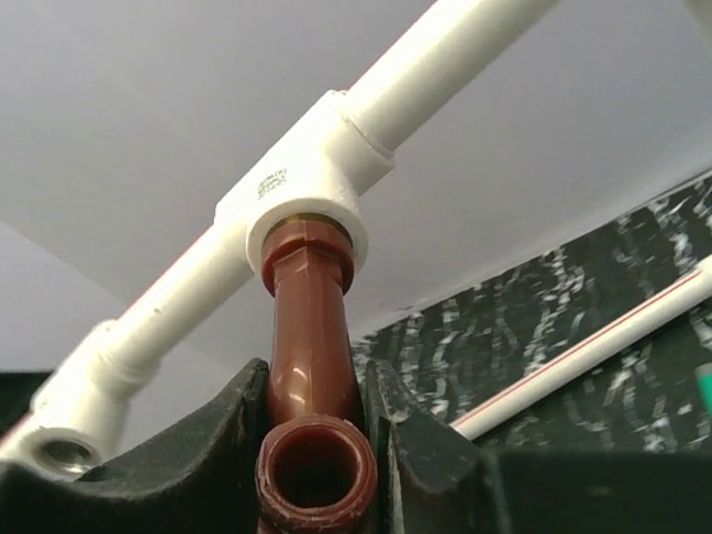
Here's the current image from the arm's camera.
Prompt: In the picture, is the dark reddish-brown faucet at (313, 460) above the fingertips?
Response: No.

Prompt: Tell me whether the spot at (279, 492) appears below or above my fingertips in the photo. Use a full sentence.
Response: In the photo, the spot at (279, 492) is below the fingertips.

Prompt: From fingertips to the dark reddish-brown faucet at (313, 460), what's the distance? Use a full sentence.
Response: The dark reddish-brown faucet at (313, 460) lies roughly 4.2 cm from the fingertips.

